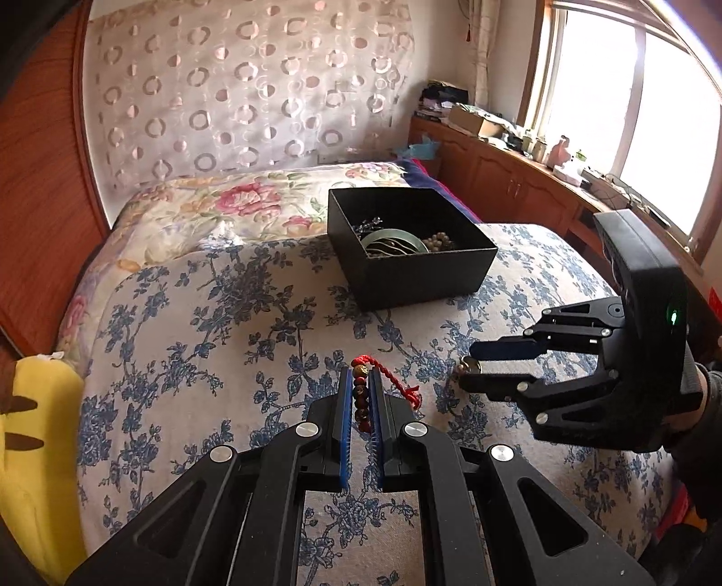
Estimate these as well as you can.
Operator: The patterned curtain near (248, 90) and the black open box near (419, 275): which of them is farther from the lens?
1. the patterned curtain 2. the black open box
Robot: 1. the patterned curtain
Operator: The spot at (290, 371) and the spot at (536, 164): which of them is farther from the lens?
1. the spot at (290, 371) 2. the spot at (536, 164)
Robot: 2. the spot at (536, 164)
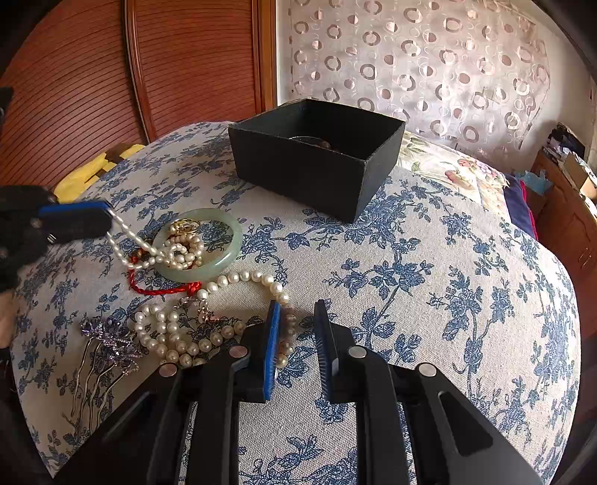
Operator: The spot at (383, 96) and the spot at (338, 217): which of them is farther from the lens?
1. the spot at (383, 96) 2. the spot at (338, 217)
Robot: 1. the spot at (383, 96)
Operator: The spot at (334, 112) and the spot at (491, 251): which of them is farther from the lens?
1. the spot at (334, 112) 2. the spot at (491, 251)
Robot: 1. the spot at (334, 112)
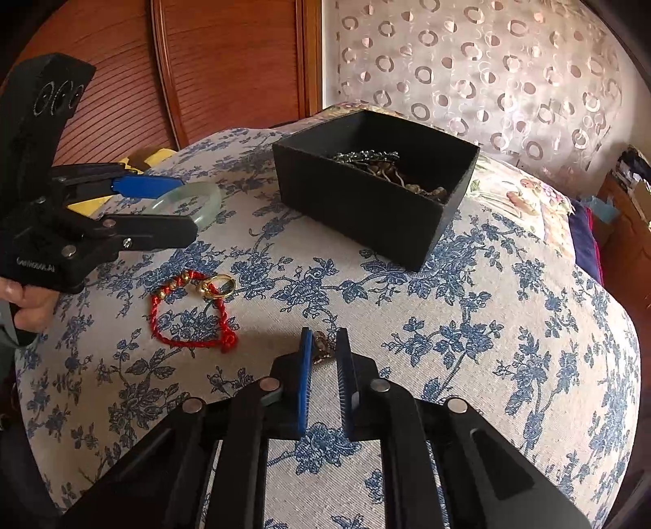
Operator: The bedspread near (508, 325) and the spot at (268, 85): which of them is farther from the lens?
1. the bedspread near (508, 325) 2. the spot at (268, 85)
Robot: 2. the spot at (268, 85)
